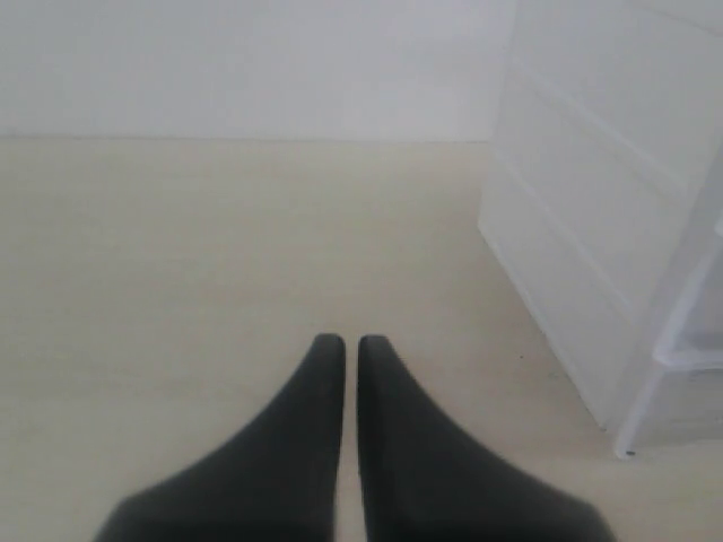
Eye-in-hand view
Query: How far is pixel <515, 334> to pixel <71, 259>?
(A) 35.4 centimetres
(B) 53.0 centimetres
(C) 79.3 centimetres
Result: A
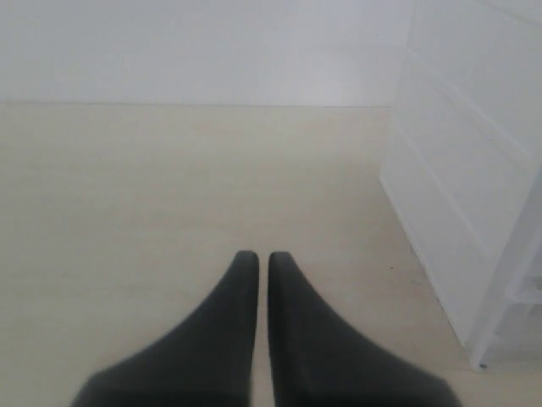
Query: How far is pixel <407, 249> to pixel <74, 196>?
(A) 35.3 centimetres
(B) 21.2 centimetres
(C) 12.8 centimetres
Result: A
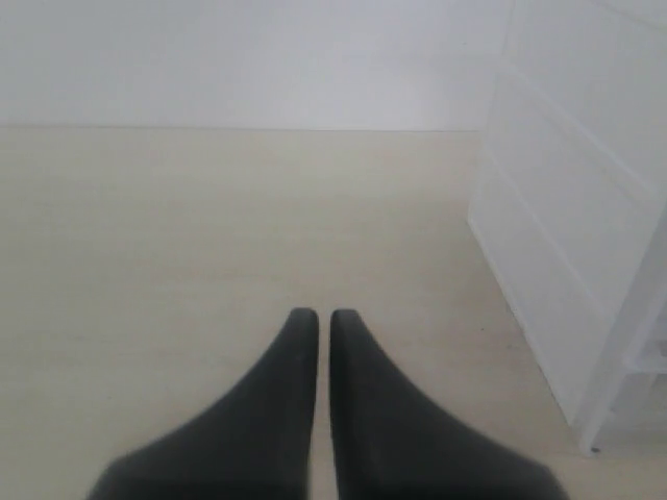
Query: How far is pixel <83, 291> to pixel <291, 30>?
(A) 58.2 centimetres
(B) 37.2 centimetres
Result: B
